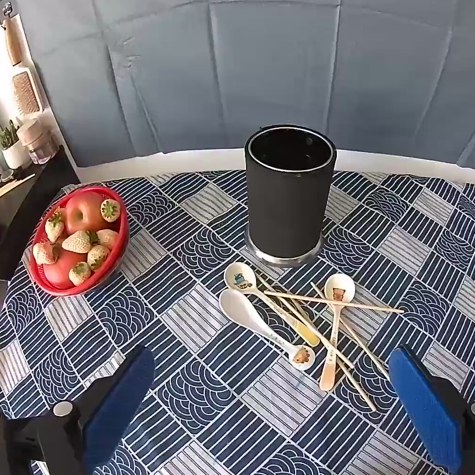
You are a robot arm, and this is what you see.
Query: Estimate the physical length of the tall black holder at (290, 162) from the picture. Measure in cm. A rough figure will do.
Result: About 19 cm.
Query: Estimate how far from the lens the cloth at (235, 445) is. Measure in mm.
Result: About 278 mm.
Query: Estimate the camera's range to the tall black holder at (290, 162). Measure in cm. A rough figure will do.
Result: About 38 cm.
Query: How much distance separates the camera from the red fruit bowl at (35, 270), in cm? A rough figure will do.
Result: About 33 cm.
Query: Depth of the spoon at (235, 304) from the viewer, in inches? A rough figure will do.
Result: About 14 in.
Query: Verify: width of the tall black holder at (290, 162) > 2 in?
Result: Yes.
